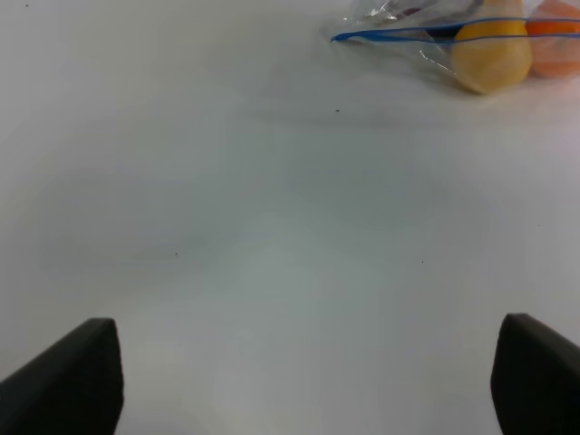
What lateral and vertical jog brings the TCP onto the line toward the bag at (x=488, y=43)? Round it.
15 cm right; 3 cm up
For the TCP to reach the yellow pear, what translation is needed in the TCP frame? Round it.
16 cm right; 2 cm up; 36 cm forward
Along the approach direction, how far must the gripper still advance to reach the bag? Round it.
around 36 cm
